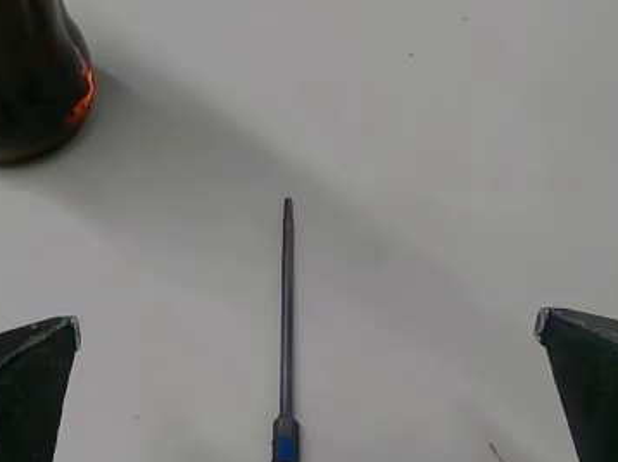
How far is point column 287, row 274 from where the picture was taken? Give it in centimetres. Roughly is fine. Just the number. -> 20
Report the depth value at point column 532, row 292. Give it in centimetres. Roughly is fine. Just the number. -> 21
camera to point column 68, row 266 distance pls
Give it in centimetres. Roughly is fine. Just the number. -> 20
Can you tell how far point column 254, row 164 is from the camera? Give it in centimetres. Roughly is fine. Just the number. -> 22
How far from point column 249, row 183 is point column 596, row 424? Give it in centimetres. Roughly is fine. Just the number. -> 15
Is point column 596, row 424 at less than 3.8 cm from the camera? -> No
